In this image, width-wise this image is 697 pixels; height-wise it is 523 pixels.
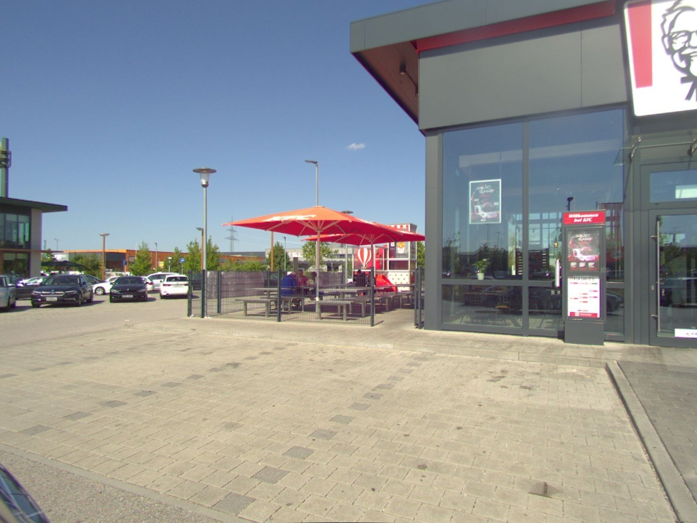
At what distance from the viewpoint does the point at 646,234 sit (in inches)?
291

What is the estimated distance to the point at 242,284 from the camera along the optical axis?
14166 millimetres

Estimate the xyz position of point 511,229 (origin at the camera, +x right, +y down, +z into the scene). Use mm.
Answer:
(3120, -600, 8339)

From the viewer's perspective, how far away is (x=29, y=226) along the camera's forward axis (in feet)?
162

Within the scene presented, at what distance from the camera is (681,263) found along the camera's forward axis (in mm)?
28312

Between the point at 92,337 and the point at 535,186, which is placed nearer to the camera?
the point at 92,337

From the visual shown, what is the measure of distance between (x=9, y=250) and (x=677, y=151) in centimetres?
5840

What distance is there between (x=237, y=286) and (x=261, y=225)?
86.3 inches

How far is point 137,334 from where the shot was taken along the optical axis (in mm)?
9466

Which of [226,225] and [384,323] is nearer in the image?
[384,323]

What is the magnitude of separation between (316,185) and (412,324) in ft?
32.4

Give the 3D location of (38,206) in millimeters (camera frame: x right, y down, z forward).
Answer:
(-34751, -5965, 48235)

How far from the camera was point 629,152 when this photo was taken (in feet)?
24.7

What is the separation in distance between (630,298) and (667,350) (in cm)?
100

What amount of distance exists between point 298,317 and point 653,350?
7.85m

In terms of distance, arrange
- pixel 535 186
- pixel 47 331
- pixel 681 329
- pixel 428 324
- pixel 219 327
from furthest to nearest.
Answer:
pixel 535 186 → pixel 47 331 → pixel 219 327 → pixel 428 324 → pixel 681 329

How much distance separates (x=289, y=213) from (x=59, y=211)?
4991 cm

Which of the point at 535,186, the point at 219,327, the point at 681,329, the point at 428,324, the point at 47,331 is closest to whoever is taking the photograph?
the point at 681,329

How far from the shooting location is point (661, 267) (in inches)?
283

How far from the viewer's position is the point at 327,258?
39.6 metres

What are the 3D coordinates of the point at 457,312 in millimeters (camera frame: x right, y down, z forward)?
(2191, 999, 8767)

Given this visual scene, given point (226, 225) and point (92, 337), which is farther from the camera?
point (226, 225)

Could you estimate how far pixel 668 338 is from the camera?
722 centimetres
